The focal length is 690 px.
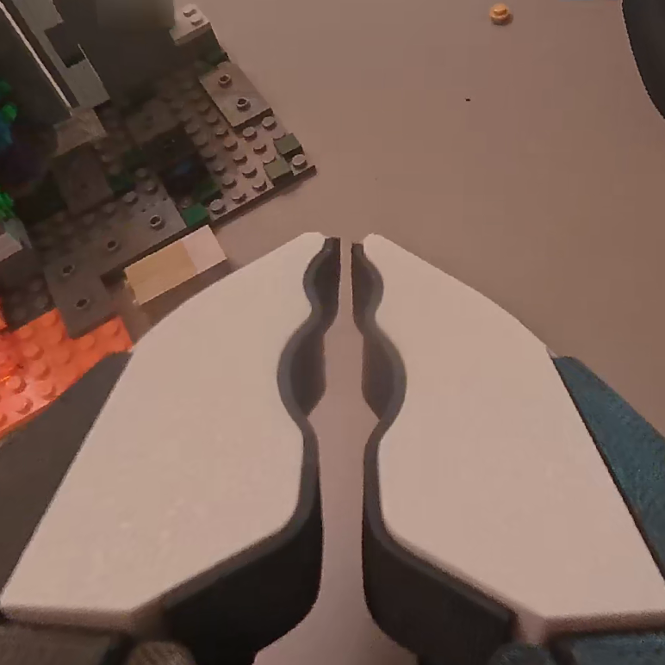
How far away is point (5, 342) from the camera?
22.2cm

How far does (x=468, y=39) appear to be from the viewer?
257mm

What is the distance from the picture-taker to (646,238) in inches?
7.92

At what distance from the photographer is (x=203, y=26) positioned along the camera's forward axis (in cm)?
26.6

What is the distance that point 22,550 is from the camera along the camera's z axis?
70 mm

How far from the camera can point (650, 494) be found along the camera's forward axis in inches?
2.97

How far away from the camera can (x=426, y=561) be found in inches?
2.72
